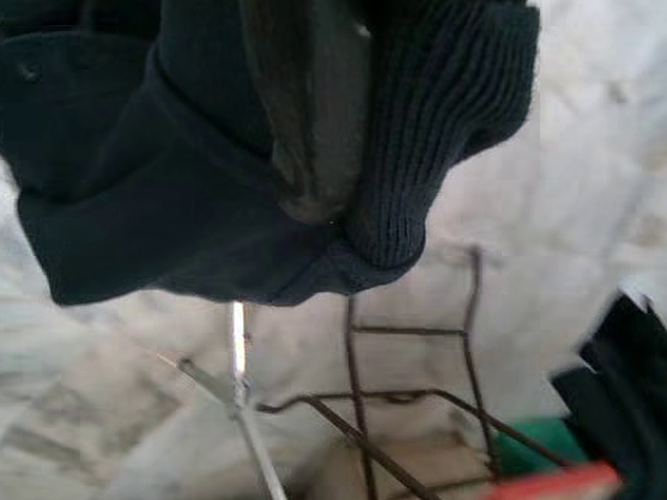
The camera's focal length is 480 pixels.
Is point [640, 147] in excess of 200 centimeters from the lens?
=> No.
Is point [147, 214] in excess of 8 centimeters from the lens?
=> Yes.
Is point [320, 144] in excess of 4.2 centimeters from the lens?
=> Yes.
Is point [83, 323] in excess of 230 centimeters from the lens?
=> No.
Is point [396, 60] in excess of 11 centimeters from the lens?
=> No.
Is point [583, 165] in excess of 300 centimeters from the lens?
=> No.
